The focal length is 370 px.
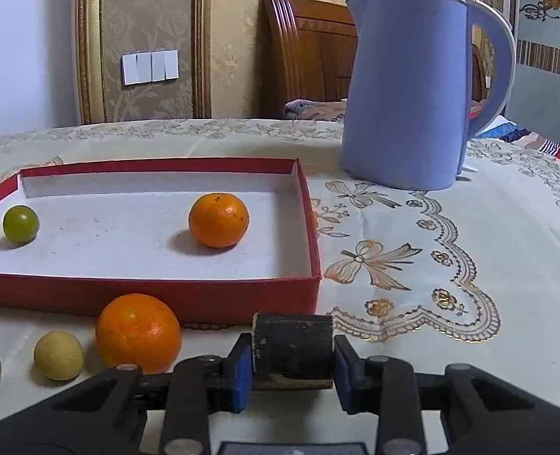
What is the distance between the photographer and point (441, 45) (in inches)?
13.16

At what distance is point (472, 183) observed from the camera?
1.387ft

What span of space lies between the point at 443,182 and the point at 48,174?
443 mm

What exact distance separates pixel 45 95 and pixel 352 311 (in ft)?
3.52

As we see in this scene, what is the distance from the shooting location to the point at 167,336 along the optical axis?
0.16 m

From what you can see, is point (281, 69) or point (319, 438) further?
point (281, 69)

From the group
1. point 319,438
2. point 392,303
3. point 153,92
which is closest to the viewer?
point 319,438

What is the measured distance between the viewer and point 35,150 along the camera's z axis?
1.765 ft

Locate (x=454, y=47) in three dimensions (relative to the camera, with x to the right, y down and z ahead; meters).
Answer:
(0.186, -0.199, 0.337)

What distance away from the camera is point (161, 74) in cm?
99.9

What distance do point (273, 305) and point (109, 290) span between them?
0.293 feet

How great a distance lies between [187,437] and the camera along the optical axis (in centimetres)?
5.9

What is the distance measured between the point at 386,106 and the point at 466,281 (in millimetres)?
219

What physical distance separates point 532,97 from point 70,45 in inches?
136.61

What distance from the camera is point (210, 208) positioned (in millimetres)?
257

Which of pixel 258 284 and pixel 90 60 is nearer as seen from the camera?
pixel 258 284

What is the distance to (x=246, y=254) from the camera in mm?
265

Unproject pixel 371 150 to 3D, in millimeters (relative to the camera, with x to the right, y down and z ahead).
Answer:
(101, -87, 399)

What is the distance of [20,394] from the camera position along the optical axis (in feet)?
0.47

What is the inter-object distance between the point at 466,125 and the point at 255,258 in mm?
303

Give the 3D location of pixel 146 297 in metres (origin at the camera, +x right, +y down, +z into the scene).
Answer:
(-0.068, 0.034, 0.177)

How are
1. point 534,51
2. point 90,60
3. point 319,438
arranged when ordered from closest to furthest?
point 319,438 < point 90,60 < point 534,51

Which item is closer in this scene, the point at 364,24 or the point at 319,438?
the point at 319,438
